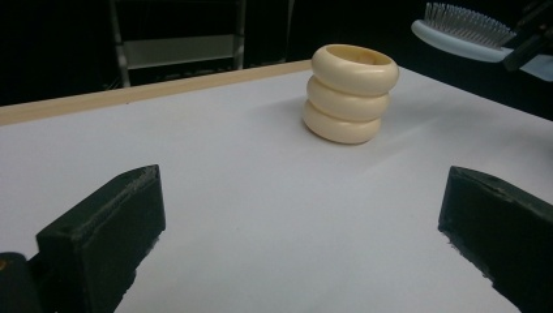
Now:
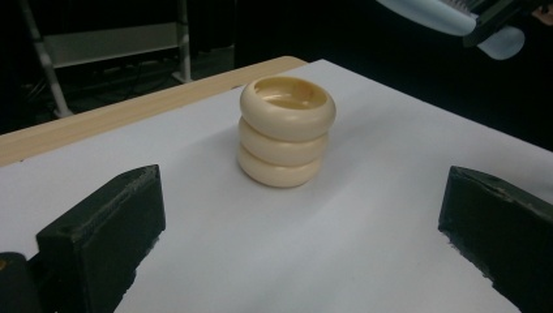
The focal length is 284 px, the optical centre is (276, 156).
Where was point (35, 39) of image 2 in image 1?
[117, 43]
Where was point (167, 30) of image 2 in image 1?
[225, 41]
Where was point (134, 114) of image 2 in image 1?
[209, 86]
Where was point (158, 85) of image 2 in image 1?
hidden
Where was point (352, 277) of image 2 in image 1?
[410, 216]
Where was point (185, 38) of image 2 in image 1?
[241, 49]
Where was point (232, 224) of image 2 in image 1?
[299, 165]
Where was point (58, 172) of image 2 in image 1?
[154, 114]
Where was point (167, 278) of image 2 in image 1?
[245, 193]
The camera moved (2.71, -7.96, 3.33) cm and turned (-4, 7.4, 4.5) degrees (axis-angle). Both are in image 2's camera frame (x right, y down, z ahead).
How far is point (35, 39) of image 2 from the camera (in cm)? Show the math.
Match in image 1: (117, 43)
Lens distortion: small
With the camera's turn undone = (117, 43) rotated by (4, -7.4, -4.5) degrees = (48, 24)
Parallax in y = 24 - 39 = -15 px
Pixels from centre = 24 - 156 = -132 px
Depth = (focal length * move down - pixels from centre * move ahead) / parallax = (284 * (-7.96) - (-132) * 3.33) / (-15) = (-2260.64 - (-439.56)) / (-15) = -1821.08 / (-15) = 121.4 cm
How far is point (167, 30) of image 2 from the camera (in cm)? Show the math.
Match in image 1: (225, 41)
Lens distortion: small
With the camera's turn undone = (225, 41) rotated by (4, -7.4, -4.5) degrees = (173, 19)
Parallax in y = 19 - 30 = -11 px
Pixels from centre = 19 - 156 = -137 px
Depth = (focal length * move down - pixels from centre * move ahead) / parallax = (284 * (-7.96) - (-137) * 3.33) / (-11) = (-2260.64 - (-456.21)) / (-11) = -1804.43 / (-11) = 164.0 cm
